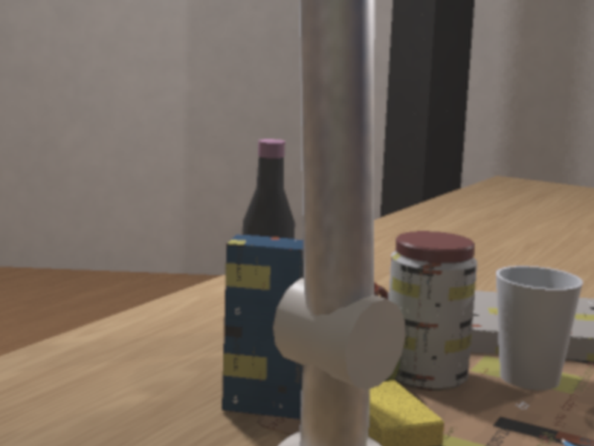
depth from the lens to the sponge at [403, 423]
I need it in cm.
roughly 77.5 centimeters
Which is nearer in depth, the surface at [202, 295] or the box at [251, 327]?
the box at [251, 327]
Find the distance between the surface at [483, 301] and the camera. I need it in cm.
roughly 113.6 centimeters
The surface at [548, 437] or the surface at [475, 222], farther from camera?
the surface at [475, 222]
